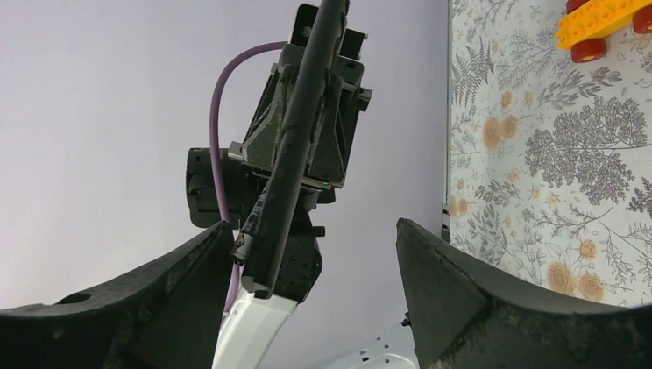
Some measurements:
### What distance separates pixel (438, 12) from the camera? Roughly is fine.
The depth is 29 inches.

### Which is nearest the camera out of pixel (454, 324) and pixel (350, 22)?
The closer one is pixel (454, 324).

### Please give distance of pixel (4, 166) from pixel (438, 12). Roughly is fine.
approx 33 inches

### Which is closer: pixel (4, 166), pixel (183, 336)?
I'd say pixel (183, 336).

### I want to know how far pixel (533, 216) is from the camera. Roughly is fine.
19 inches from the camera.

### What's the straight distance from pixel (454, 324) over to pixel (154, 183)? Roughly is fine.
It comes to 27 inches.

